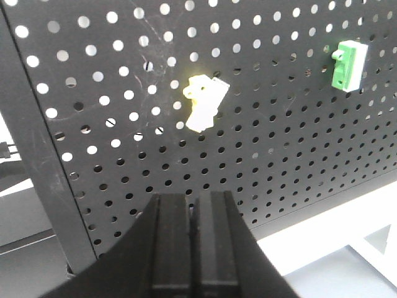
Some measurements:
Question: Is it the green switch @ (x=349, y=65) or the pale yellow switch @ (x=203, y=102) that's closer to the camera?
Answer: The pale yellow switch.

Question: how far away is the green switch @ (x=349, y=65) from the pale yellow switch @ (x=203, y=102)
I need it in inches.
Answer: 4.8 in.

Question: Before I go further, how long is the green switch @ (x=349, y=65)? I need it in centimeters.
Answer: 3.8 cm.

